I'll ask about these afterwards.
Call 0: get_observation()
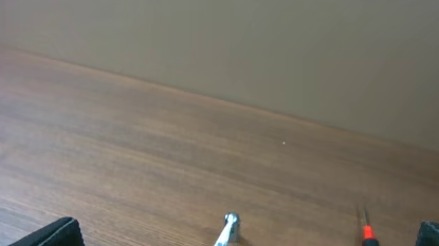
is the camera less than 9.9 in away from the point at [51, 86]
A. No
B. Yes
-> A
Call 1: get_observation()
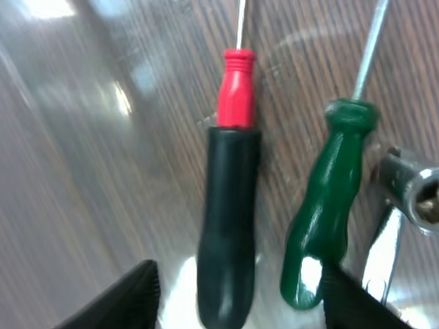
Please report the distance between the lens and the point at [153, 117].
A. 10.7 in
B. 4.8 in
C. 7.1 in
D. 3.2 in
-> B
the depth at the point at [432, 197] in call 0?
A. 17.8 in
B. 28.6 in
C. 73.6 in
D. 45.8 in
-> A
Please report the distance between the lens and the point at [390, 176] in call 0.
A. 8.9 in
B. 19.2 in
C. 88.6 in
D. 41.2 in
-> B
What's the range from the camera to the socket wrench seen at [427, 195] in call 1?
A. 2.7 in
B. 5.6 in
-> A
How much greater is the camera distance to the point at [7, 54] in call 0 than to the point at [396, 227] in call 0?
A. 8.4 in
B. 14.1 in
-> B
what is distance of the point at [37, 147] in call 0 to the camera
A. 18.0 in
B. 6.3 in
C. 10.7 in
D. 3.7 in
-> A
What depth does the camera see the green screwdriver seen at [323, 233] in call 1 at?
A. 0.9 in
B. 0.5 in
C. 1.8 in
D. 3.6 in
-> D
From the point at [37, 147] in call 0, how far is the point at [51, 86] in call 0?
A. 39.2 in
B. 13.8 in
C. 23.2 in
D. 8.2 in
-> D
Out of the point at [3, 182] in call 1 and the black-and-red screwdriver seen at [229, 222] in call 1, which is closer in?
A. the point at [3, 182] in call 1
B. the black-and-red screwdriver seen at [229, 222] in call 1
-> B
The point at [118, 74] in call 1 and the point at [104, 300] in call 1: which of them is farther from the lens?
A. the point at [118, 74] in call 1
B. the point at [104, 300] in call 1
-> A
